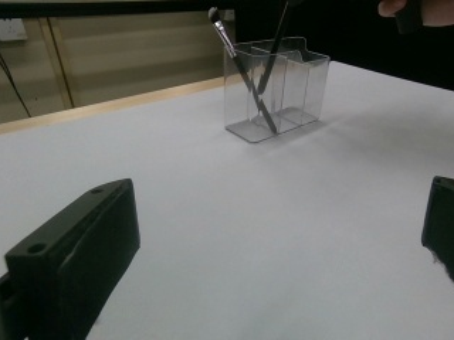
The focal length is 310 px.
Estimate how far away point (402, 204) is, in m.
0.28
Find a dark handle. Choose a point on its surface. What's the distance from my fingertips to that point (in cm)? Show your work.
Where the fingertips would meet: pixel (276, 190), depth ≈ 11.4 cm
Dark handle: pixel (409, 21), depth ≈ 33.4 cm
Ahead = object depth − fingertip depth = 33.4 − 11.4 = 22.0 cm
Right of the fingertips ≈ 16.5 cm
Down from the fingertips ≈ -17.0 cm
Total distance = √(ahead² + right² + down²) = √(22.0² + 16.5² + (-17.0)²) = 32.3 cm
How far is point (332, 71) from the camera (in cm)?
64.1
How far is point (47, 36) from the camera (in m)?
1.20
